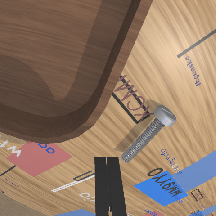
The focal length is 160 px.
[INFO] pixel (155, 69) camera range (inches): 4
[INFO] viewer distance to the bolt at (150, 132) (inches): 5
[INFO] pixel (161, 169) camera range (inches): 7
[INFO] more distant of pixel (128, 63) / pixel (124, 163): pixel (124, 163)
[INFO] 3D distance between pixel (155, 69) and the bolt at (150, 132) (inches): 2
